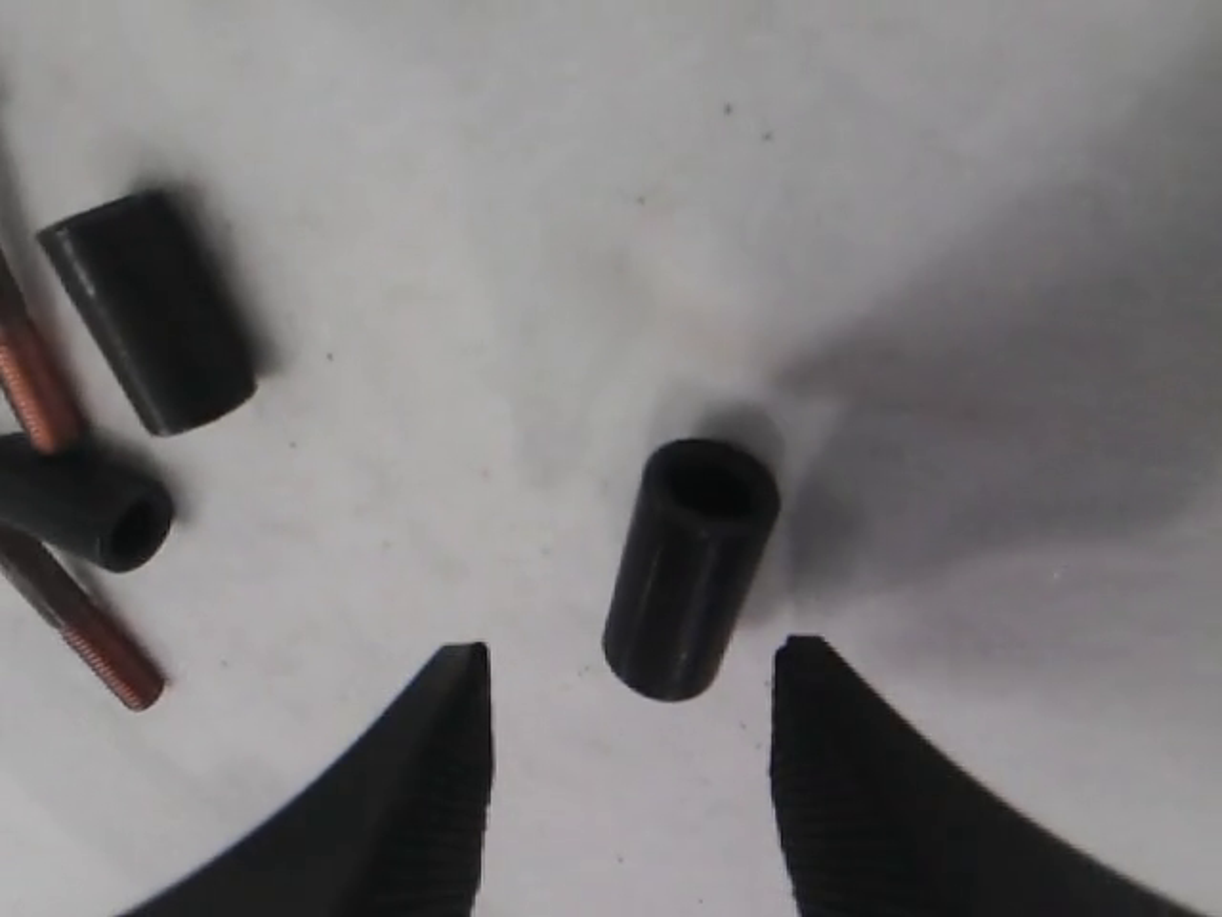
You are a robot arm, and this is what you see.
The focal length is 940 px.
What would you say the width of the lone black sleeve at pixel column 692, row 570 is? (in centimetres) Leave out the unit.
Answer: 1.7
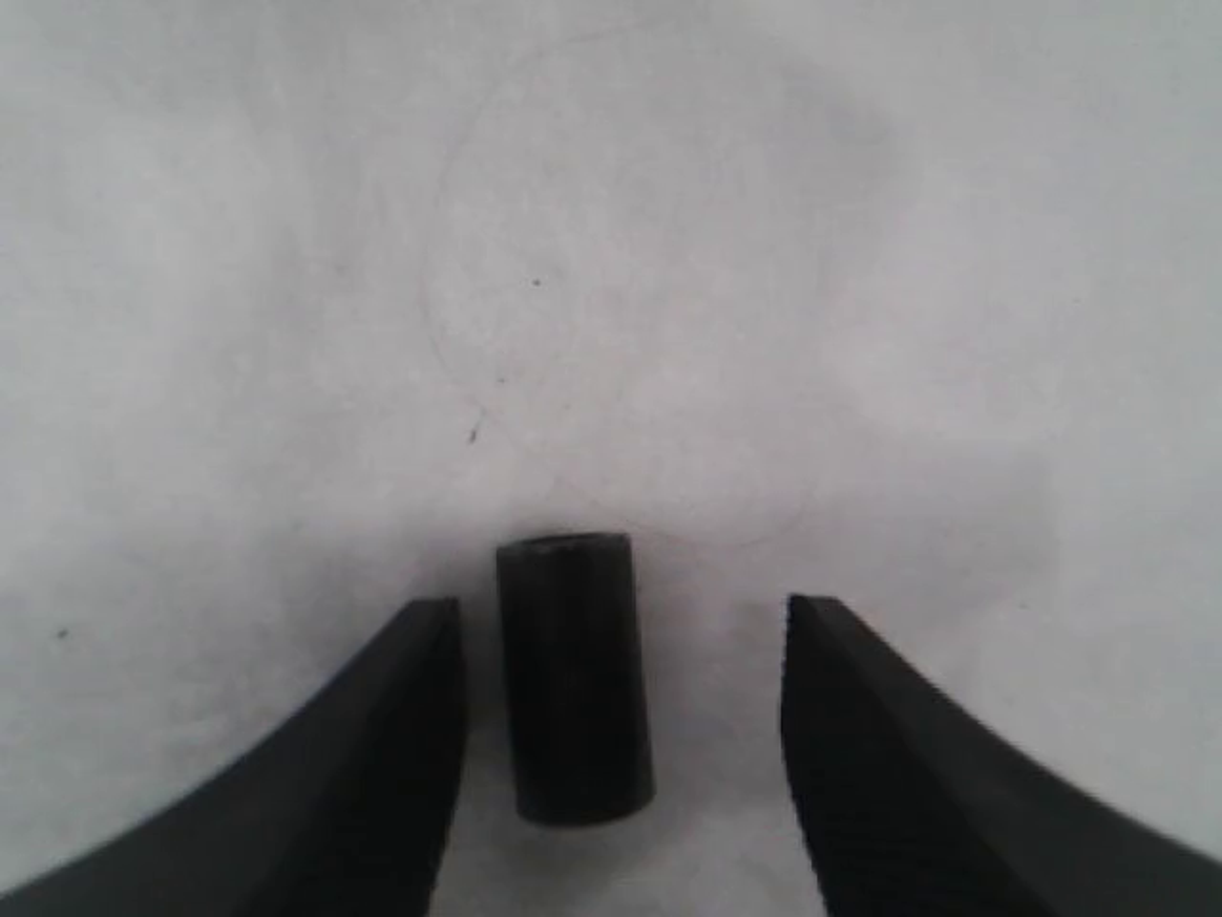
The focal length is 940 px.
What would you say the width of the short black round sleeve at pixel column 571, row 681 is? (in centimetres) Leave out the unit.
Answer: 1.7
